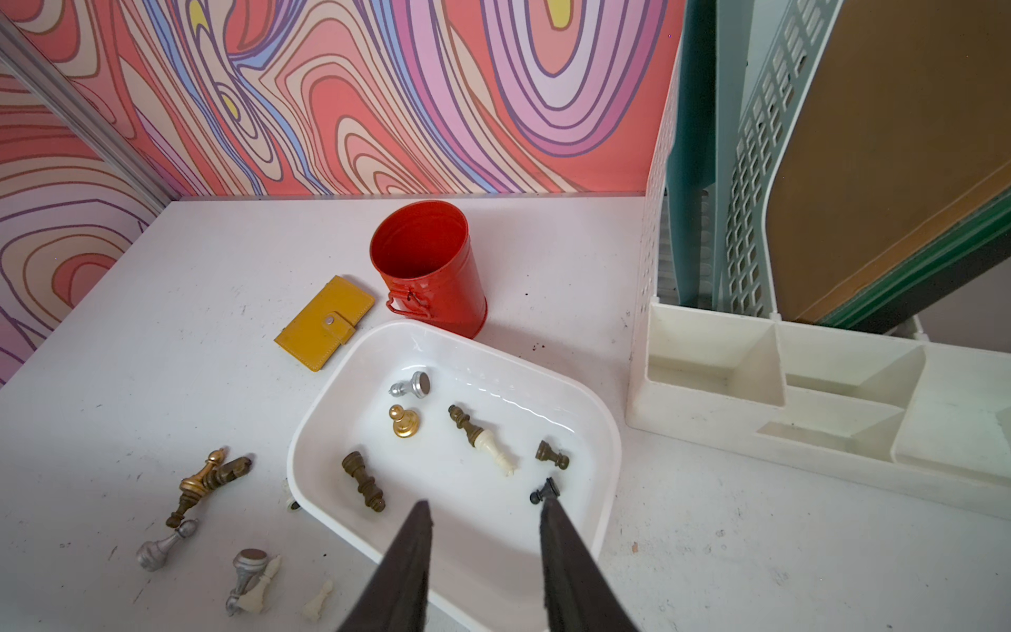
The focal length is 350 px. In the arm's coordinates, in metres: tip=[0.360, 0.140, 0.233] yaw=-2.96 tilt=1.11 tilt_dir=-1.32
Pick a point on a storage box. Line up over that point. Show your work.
Storage box: at (491, 353)
Going straight down, the gripper lands at: (530, 568)
Offset right in the picture ~ -0.022 m
Offset up in the picture ~ 0.143 m
Picture right, in the arm's axes = (cos(yaw), sin(yaw)) = (cos(-2.96), sin(-2.96)) = (-0.984, -0.181)
Picture up, in the arm's axes = (-sin(yaw), cos(yaw)) = (0.181, -0.984)
Move = offset right * picture right + offset up * picture up = -0.022 * (-0.984, -0.181) + 0.143 * (0.181, -0.984) = (0.048, -0.137) m
New position = tip + move = (0.360, 0.140) + (0.048, -0.137) = (0.408, 0.003) m
Length of the move = sqrt(0.048**2 + (-0.137)**2) = 0.145 m
Lined up to begin with (within 0.02 m)? 0.145 >= 0.02, so no
